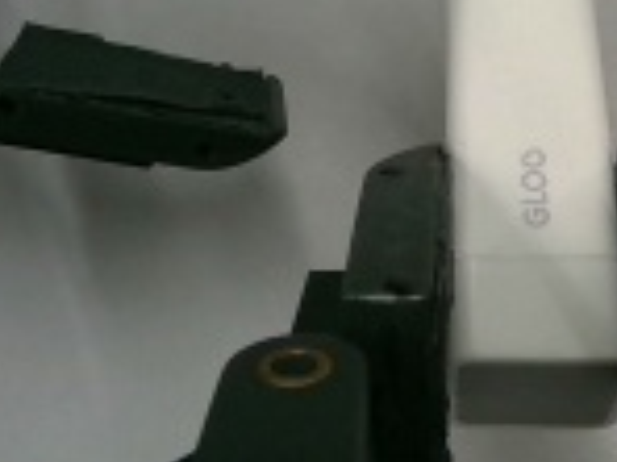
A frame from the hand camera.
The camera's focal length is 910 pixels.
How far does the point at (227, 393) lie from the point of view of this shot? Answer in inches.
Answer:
2.6
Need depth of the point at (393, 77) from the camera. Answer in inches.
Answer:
6.9
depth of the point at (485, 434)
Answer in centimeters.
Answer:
14.7
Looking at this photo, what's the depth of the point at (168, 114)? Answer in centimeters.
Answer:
14.1
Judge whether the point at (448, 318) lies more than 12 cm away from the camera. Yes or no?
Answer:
no
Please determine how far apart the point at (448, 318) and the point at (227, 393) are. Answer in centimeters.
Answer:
2.1
